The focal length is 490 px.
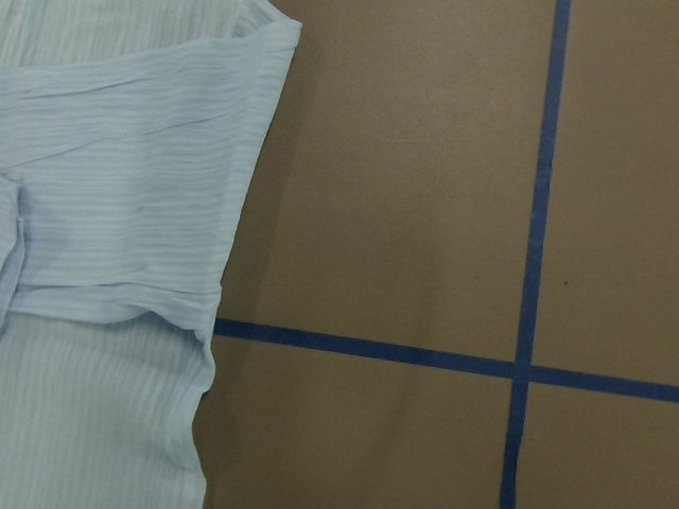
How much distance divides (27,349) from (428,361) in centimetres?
22.7

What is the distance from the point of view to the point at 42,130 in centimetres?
28.8

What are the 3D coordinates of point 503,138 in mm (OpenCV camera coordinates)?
(100, -71, 303)

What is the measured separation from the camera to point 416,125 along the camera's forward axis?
30.2cm

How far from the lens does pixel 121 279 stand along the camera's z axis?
270mm

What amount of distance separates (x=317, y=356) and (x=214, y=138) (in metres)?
0.140

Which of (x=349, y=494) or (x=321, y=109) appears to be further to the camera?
(x=321, y=109)

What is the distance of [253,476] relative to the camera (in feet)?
0.900

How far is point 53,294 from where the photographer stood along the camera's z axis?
0.272 m

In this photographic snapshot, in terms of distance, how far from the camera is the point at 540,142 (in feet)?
0.997

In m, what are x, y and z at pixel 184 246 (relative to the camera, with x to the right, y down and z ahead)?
(-0.087, -0.004, 0.272)

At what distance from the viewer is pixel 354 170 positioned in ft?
0.972

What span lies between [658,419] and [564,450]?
60 millimetres

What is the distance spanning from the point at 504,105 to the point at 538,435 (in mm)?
199

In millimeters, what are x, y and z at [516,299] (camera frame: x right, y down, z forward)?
(104, 28, 293)

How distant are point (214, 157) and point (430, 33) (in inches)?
6.13

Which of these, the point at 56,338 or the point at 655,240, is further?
the point at 655,240

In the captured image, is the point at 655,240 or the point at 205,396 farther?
the point at 655,240

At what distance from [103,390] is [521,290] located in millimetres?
247

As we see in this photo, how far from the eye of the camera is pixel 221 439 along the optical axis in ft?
0.904

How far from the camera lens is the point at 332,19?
307 mm
